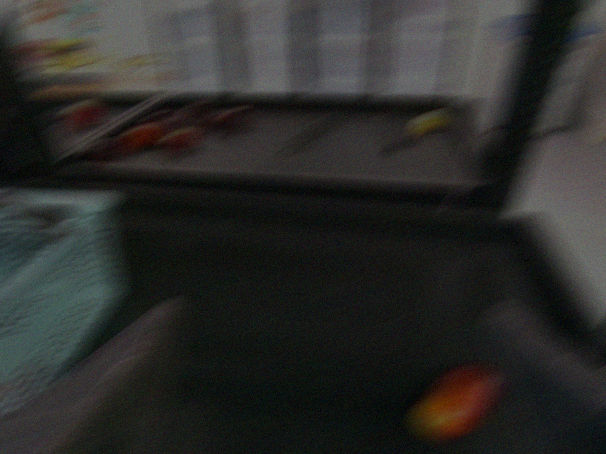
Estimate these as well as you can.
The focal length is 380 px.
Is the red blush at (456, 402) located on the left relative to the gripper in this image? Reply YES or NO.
NO

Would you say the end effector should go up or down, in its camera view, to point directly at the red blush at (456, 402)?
down

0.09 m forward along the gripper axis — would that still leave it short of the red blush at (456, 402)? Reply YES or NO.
YES

